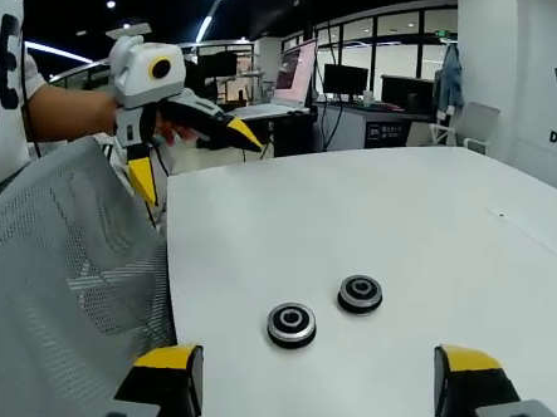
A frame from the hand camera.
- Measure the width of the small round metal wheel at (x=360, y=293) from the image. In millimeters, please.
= 42
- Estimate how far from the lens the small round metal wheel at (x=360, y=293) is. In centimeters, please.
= 24.7
